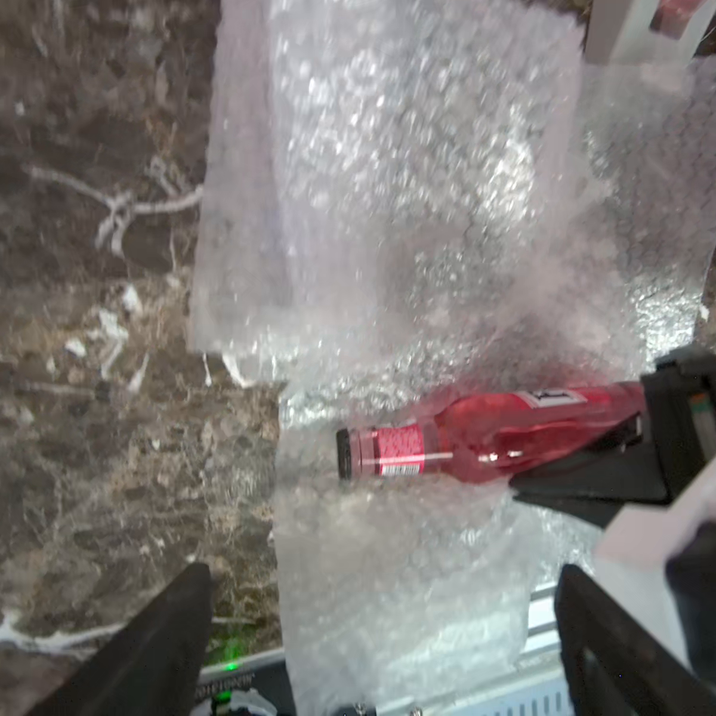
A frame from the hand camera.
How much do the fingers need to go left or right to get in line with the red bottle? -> right by 0.067 m
